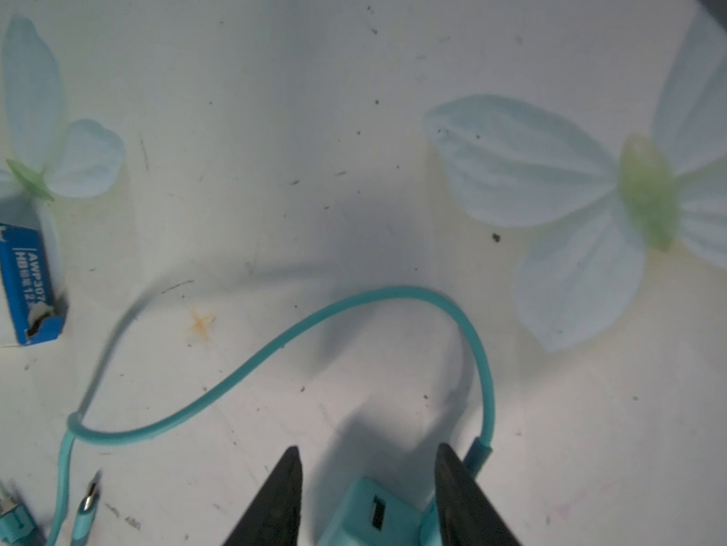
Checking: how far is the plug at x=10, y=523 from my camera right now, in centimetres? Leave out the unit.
15.3

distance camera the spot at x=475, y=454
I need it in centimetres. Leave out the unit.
9.3

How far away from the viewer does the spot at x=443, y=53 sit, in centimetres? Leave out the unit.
10.2

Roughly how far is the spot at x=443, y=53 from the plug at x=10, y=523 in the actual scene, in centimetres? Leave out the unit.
28.4

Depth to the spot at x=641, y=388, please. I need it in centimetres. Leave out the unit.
9.5

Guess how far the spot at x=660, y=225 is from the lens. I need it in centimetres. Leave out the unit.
9.2

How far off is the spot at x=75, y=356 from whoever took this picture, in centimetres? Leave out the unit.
14.5

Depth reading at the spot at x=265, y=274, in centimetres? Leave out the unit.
12.1

